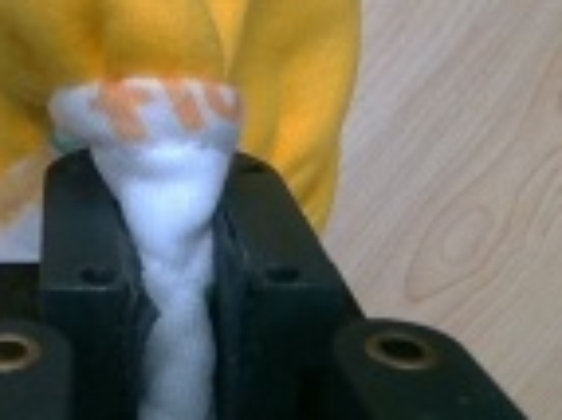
1. How far does the camera sit from the spot at pixel (x=308, y=52)? Use a full sentence.
The photo places the spot at pixel (x=308, y=52) at a depth of 0.135 m.
2. How far does the camera sit from the spot at pixel (x=159, y=276)? Use a full sentence.
The photo places the spot at pixel (x=159, y=276) at a depth of 0.088 m.
3. How far does the camera sit from the spot at pixel (x=359, y=127)? Use a full sentence.
The photo places the spot at pixel (x=359, y=127) at a depth of 0.329 m.
4. How far does the camera sit from the spot at pixel (x=489, y=261)? Use a full sentence.
The photo places the spot at pixel (x=489, y=261) at a depth of 0.320 m.
